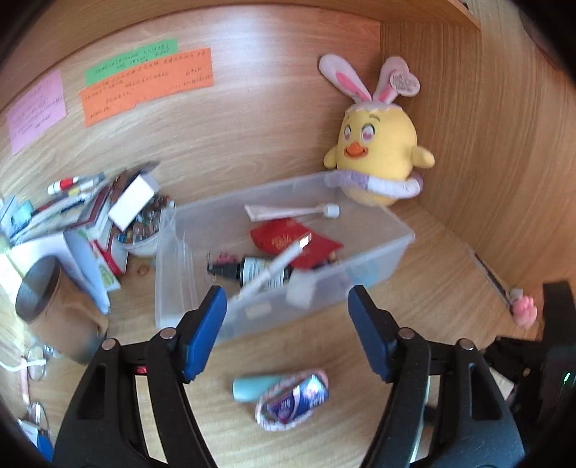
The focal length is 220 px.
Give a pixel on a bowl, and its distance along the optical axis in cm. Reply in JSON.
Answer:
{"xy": [143, 234], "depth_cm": 24.9}

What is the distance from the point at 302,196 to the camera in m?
0.318

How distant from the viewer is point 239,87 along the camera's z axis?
0.909ft

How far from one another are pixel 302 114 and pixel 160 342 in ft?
1.255

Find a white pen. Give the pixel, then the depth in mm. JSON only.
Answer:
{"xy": [277, 266], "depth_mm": 211}

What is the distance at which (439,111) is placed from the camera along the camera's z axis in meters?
0.258

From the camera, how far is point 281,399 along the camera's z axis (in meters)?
0.141

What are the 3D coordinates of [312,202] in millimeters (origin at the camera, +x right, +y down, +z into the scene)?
(38, -46, 332)

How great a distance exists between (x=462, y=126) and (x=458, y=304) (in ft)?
0.860

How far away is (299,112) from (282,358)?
0.364 metres

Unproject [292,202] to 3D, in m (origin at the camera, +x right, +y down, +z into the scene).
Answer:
(0.007, -0.044, 0.317)

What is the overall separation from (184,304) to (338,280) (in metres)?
0.165

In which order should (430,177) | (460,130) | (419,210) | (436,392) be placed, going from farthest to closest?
(419,210), (430,177), (460,130), (436,392)

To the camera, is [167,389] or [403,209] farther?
[403,209]

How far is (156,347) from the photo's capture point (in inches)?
2.39

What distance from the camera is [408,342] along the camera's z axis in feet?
0.206

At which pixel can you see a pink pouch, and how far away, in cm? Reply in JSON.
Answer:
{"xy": [292, 403], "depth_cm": 13.8}

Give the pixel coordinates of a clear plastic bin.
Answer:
[392, 252]

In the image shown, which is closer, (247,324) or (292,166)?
(247,324)

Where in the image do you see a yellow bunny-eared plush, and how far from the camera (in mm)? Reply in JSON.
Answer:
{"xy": [374, 155], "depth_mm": 294}

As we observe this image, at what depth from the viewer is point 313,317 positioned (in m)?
0.226

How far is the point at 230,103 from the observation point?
288mm

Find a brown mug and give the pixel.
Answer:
(46, 306)
